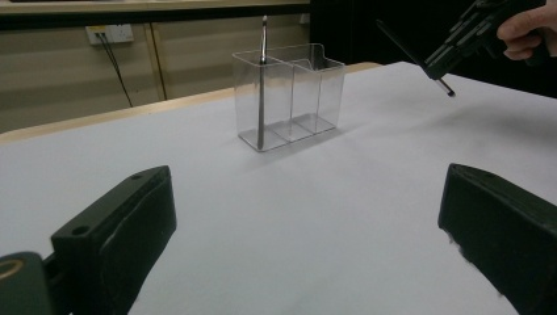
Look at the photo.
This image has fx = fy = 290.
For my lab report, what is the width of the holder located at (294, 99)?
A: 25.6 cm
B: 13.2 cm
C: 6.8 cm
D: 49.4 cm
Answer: B: 13.2 cm
